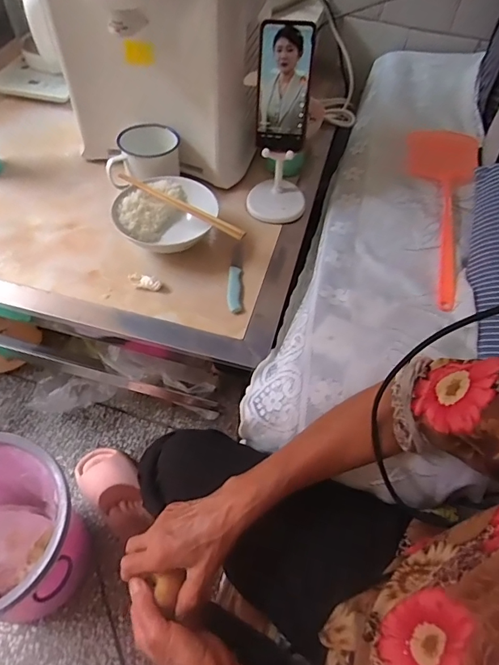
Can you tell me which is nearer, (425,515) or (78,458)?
(425,515)

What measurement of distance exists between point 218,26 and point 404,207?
0.398 m

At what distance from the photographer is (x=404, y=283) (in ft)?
2.131

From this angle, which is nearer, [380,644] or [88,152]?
[380,644]

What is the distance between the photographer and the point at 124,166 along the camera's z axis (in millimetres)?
696

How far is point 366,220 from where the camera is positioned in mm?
726

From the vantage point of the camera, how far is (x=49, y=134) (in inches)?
35.08

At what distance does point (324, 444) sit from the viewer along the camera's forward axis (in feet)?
1.505

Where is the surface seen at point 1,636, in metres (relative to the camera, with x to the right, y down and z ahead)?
(-0.458, 0.563, 0.812)

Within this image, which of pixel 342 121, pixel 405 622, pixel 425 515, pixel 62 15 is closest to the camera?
pixel 405 622

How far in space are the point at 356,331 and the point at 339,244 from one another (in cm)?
18.4

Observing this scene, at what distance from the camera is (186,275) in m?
0.657

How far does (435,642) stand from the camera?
0.306 metres

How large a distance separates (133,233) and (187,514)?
40.0 centimetres

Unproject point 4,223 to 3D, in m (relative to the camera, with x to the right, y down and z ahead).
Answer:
(-0.398, -0.177, 0.713)

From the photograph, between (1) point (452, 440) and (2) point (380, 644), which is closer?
(2) point (380, 644)

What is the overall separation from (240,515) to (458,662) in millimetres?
214

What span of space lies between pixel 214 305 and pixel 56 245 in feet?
0.922

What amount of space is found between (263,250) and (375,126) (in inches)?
16.91

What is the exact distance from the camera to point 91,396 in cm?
103.8

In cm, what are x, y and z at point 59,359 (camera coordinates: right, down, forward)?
(-34.8, 4.9, 80.5)

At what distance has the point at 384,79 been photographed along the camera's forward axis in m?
0.960

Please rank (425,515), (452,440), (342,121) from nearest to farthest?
(452,440), (425,515), (342,121)
